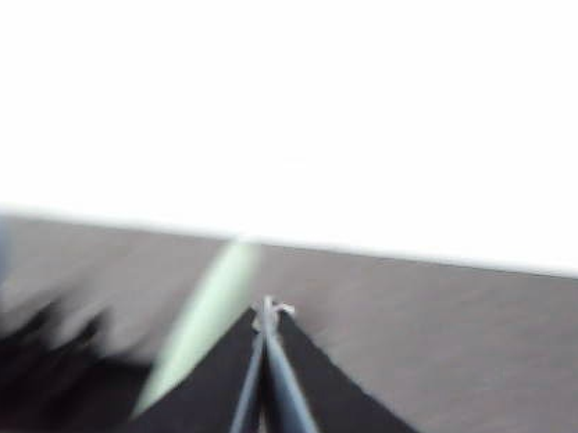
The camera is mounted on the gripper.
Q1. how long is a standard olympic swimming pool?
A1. 50 metres

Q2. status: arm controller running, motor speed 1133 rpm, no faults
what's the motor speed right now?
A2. the motor speed is 1133 rpm.

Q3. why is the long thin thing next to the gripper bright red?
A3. it's not red, it's pale green

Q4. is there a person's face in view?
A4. no, no face in view

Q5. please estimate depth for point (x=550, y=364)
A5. I'd say 65.7cm.

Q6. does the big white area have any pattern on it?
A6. no clear pattern shows, it just looks plain and very bright.

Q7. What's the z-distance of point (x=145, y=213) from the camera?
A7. The camera is 91.8cm from point (x=145, y=213).

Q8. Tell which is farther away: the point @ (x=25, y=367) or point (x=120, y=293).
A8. Farther: point (x=120, y=293)

